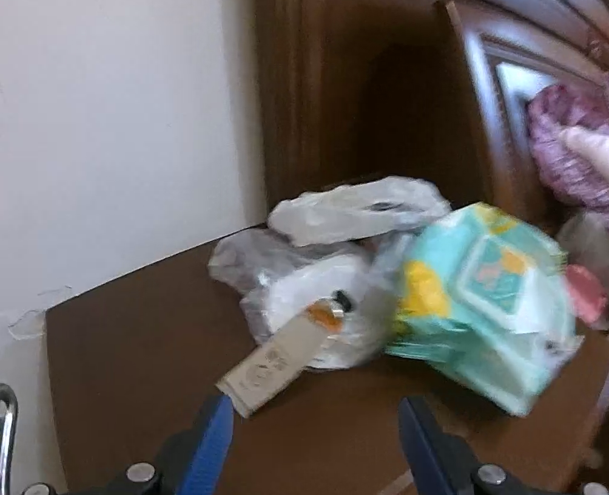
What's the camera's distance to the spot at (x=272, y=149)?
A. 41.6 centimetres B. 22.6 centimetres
A. 41.6 centimetres

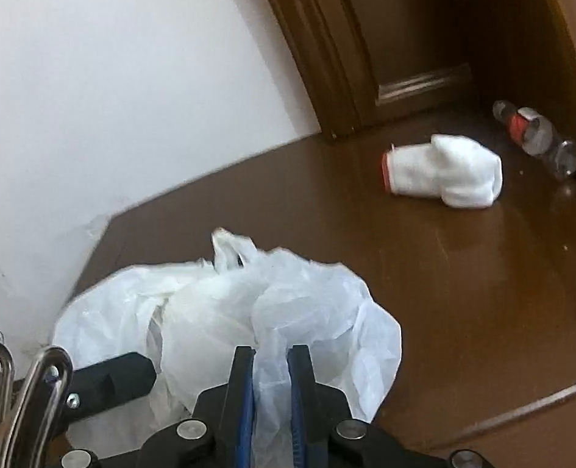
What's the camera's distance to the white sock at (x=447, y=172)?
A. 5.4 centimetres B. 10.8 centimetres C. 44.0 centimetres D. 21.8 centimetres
D. 21.8 centimetres

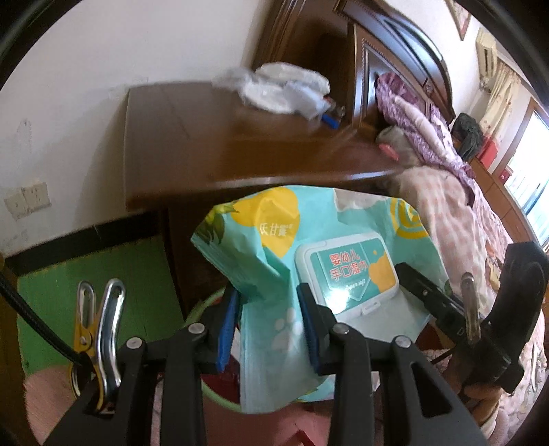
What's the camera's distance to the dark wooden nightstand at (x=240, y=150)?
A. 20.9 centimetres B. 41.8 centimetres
A. 20.9 centimetres

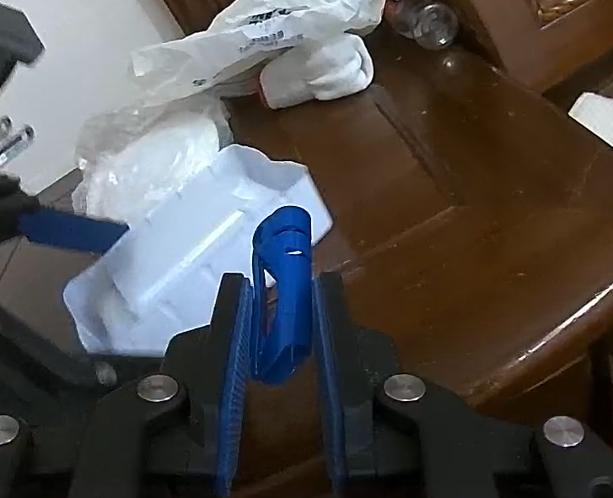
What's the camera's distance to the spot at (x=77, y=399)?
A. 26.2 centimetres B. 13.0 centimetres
B. 13.0 centimetres

